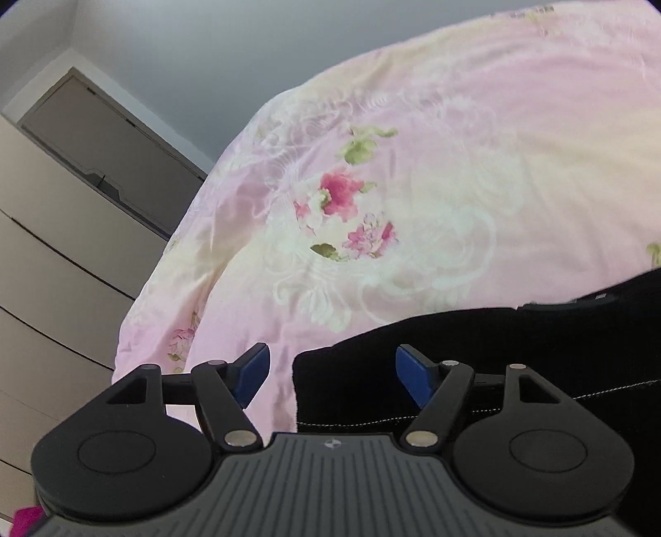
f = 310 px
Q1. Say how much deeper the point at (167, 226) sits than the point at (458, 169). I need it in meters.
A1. approx. 1.97 m

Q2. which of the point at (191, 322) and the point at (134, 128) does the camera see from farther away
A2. the point at (134, 128)

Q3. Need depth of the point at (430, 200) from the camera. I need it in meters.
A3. approx. 0.28 m

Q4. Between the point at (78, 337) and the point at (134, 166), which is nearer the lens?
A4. the point at (78, 337)

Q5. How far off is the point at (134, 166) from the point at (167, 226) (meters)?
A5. approx. 0.61 m

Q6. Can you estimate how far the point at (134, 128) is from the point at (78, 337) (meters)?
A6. approx. 1.83 m

